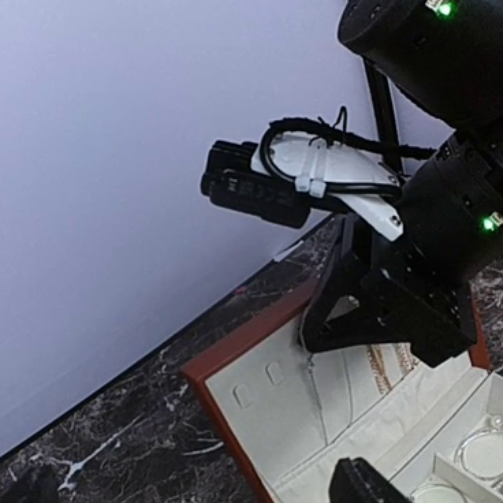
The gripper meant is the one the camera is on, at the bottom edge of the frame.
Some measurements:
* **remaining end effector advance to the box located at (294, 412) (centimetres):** 16
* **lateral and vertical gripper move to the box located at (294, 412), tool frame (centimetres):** right: 7; down: 14
